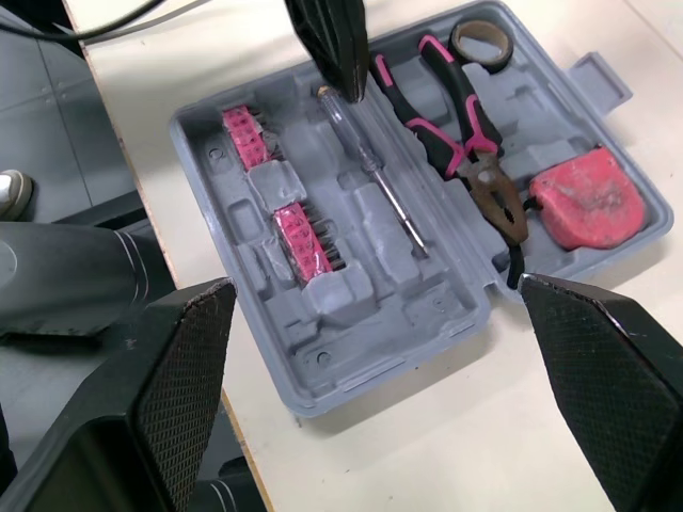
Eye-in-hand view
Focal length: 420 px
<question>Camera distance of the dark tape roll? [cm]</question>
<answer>29.5 cm</answer>
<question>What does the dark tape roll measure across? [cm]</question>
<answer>4.4 cm</answer>
